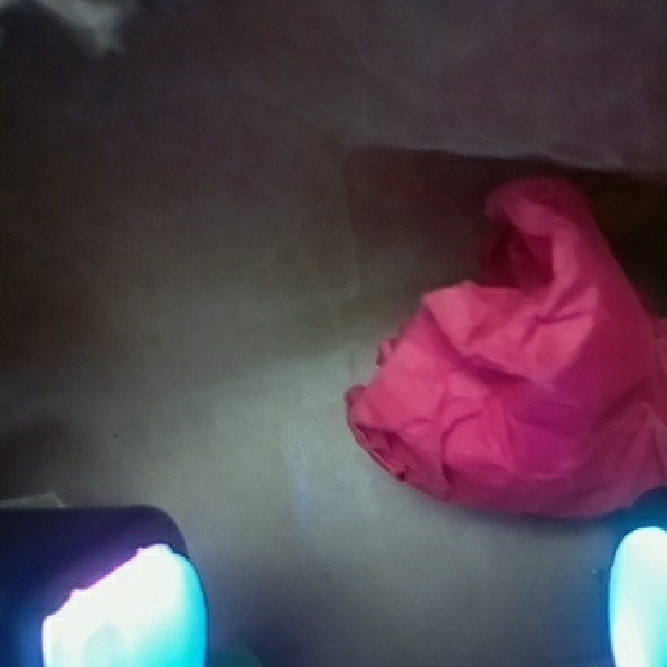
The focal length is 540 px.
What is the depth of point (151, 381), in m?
0.122
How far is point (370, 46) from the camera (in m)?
0.062
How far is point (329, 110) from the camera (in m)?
0.076
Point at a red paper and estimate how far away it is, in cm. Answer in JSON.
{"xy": [525, 396], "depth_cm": 6.7}
